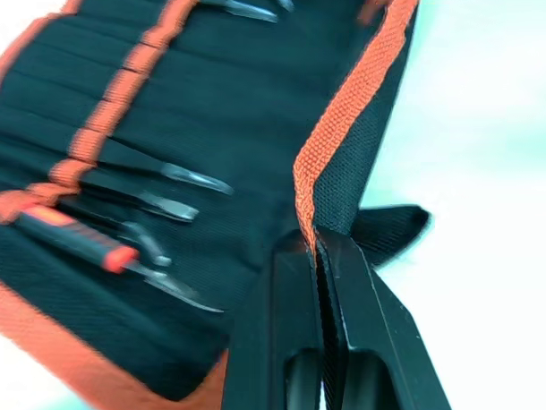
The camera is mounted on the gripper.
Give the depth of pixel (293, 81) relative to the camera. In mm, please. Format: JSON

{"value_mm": 151}

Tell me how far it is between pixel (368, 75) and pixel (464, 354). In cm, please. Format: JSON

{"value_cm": 8.7}

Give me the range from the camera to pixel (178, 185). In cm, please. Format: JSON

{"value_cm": 13.5}

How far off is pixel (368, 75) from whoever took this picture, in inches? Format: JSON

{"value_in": 4.0}

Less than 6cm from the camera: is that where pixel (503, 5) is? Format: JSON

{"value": false}

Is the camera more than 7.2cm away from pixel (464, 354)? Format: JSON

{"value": true}

